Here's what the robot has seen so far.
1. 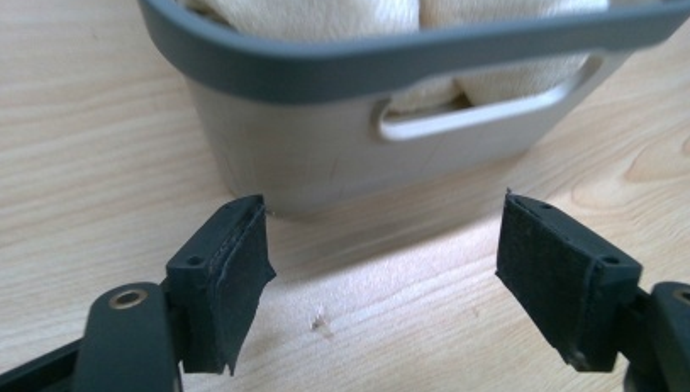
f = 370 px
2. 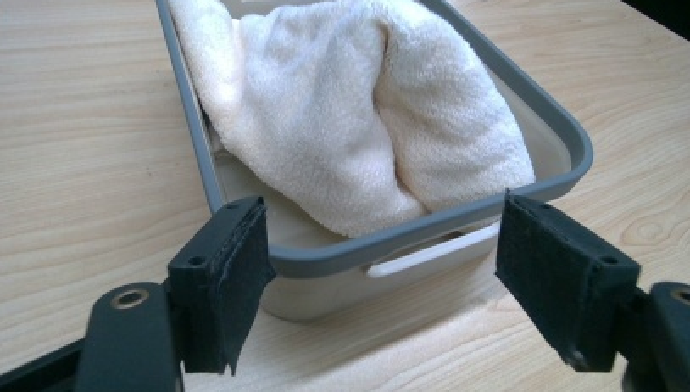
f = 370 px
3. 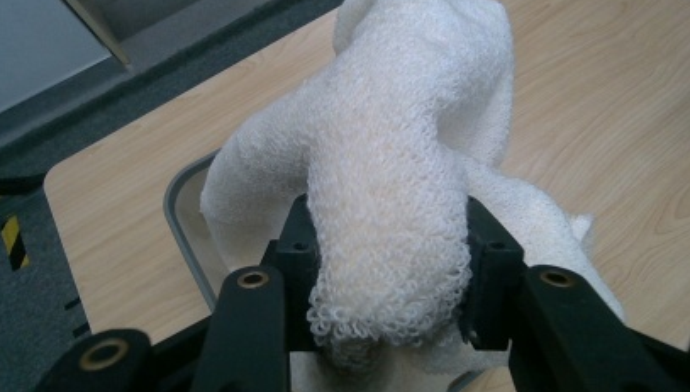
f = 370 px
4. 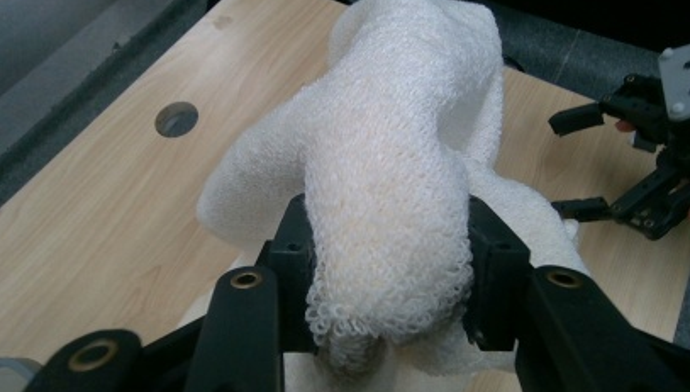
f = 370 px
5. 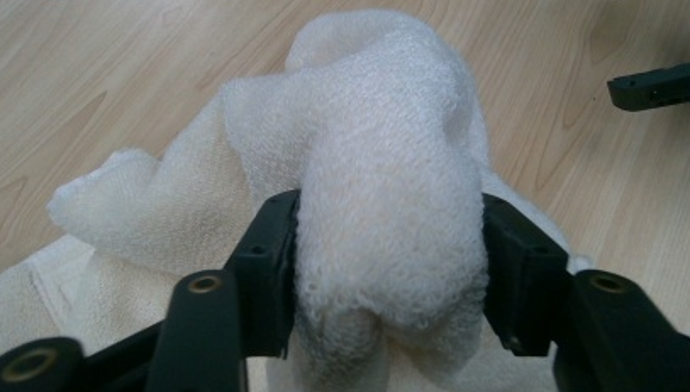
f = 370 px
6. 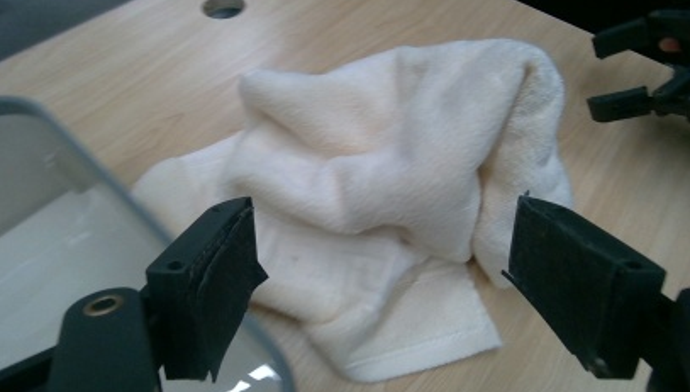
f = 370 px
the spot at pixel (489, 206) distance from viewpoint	23.1 cm.
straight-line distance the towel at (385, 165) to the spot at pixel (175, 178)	17.2 cm.
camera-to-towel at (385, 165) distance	21.7 cm.
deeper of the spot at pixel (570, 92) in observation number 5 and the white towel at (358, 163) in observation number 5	The spot at pixel (570, 92) in observation number 5.
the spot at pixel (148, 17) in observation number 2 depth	36.0 cm.
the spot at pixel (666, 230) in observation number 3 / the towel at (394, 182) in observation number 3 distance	40.2 cm.
